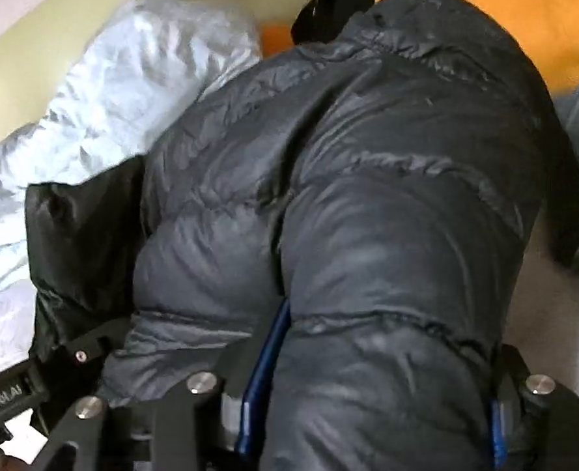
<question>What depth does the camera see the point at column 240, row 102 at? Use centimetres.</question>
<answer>15.6cm or so.</answer>
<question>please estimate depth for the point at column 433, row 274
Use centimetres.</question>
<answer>It's 8.5cm away.</answer>
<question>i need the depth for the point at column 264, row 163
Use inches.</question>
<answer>Around 5.1in.</answer>
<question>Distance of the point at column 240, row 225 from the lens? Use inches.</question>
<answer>The depth is 5.2in.</answer>
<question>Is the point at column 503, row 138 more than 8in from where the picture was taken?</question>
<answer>no</answer>
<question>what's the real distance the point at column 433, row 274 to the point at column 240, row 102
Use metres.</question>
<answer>Around 0.109m.</answer>
